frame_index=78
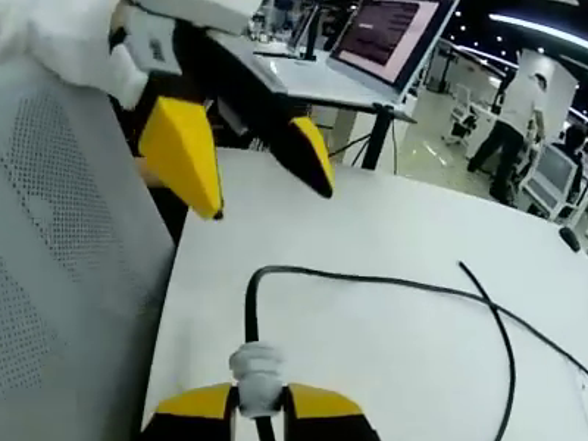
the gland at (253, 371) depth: 114 mm.
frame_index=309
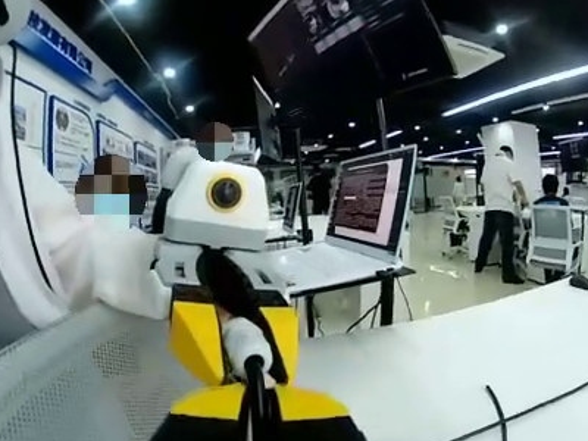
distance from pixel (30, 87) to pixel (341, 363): 2202 mm.
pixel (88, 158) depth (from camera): 2045 mm.
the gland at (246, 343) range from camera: 127 mm.
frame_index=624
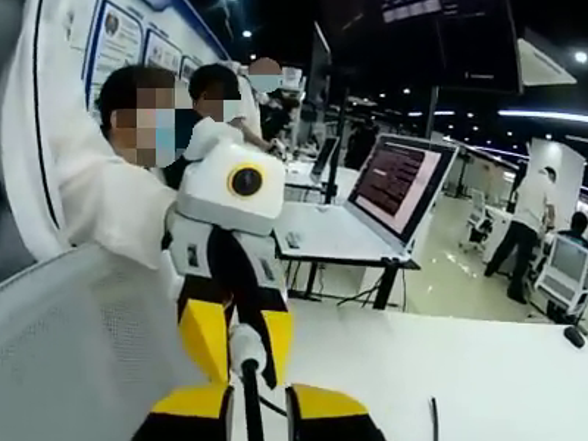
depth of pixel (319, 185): 1457 mm.
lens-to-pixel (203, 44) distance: 3437 mm.
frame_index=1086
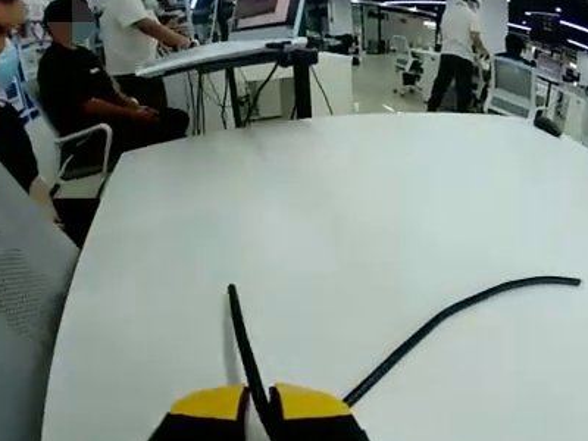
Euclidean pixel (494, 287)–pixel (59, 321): 356 mm.
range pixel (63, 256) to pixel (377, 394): 287 mm.
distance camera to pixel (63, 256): 235 mm.
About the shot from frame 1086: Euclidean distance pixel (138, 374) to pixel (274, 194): 219 mm.
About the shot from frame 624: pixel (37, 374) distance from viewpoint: 147 mm.
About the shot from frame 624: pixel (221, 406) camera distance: 79 mm.
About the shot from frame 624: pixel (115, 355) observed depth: 235 mm.
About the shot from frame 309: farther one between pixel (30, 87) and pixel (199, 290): Pixel (30, 87).
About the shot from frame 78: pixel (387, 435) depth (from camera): 204 mm.
